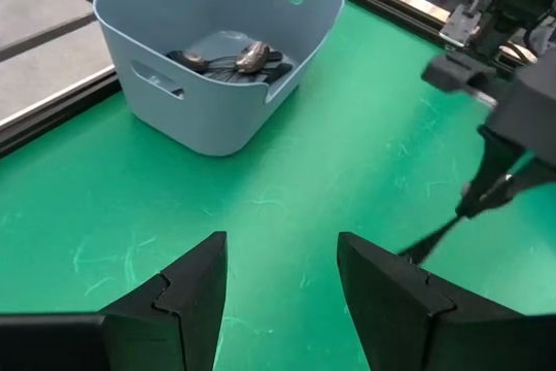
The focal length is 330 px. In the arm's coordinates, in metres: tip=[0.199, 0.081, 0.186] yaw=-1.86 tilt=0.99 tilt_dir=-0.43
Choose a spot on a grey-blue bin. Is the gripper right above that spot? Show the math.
Grey-blue bin: at (211, 119)
Where the gripper would land: (219, 353)
Error right in the image ≈ -0.025 m
Error up in the image ≈ 0.186 m
Image right, in the arm's axes = (cos(yaw), sin(yaw)) = (cos(-1.86), sin(-1.86)) = (-0.285, -0.958)
Image up, in the arm's axes = (-sin(yaw), cos(yaw)) = (0.958, -0.285)
Move = error right · image right + error up · image up = -0.025 · (-0.285, -0.958) + 0.186 · (0.958, -0.285) = (0.185, -0.029) m
Goal = tip + move = (0.199, 0.081) + (0.185, -0.029) = (0.384, 0.052) m
Distance to move = √(0.185² + (-0.029)²) = 0.187 m
Lined up (within 0.02 m)? 0.187 ≥ 0.02, so no
